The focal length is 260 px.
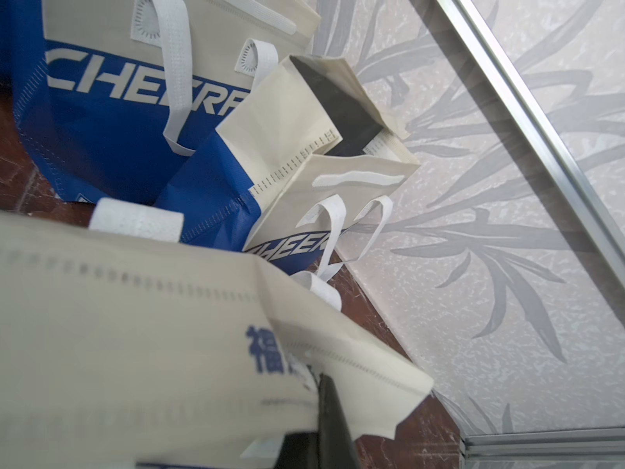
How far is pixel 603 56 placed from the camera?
1.115ft

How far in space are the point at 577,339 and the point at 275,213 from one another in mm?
606

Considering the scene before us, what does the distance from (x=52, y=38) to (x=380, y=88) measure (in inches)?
17.19

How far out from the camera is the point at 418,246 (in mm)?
540

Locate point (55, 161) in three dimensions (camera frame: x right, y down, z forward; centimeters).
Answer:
(-25.8, -6.9, 26.7)

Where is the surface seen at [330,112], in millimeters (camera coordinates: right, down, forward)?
(13, -79, 184)

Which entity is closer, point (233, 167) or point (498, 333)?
point (233, 167)

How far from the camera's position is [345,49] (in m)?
0.476

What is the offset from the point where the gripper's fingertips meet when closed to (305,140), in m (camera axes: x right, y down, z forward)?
(-0.007, -0.112, 0.088)

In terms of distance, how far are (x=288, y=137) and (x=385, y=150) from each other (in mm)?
135

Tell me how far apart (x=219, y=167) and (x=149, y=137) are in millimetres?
94

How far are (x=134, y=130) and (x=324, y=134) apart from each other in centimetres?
17.6

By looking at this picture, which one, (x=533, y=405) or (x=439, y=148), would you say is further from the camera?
(x=533, y=405)

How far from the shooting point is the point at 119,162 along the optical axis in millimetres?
251

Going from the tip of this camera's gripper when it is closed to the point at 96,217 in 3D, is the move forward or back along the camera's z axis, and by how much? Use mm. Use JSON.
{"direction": "back", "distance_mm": 22}

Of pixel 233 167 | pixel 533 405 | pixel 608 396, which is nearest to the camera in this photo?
pixel 233 167

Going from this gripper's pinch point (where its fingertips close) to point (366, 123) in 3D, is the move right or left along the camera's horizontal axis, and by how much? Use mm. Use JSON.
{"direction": "right", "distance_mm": 45}

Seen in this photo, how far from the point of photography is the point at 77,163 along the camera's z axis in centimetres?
24.6

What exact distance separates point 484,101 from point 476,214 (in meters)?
0.174

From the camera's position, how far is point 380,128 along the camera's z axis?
0.259 meters

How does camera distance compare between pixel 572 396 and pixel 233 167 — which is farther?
pixel 572 396

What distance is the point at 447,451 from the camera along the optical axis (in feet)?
1.746

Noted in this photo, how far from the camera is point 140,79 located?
0.212 m

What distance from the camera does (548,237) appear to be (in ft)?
1.424

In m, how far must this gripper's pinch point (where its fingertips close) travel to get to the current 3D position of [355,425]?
0.049

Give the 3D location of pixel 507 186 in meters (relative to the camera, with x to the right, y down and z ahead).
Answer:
(0.326, -0.075, 0.436)

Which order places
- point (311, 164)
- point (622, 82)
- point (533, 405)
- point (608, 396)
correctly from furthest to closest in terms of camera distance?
point (533, 405)
point (608, 396)
point (622, 82)
point (311, 164)
